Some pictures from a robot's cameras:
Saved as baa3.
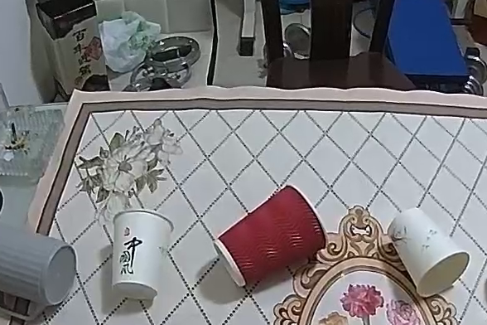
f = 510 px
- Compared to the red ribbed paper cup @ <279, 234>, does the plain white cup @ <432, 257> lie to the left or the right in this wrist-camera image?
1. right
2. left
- 1.
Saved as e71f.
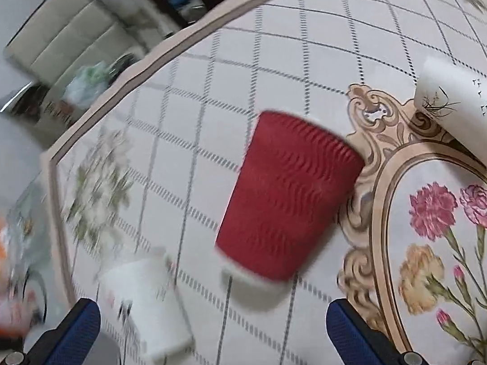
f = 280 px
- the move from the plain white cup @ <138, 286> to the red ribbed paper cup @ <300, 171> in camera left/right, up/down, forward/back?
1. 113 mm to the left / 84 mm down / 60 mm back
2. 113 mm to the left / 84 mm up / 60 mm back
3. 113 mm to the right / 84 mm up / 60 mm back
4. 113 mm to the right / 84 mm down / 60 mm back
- 3.
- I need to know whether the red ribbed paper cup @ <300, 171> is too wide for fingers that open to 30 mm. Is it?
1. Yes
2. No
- 1.
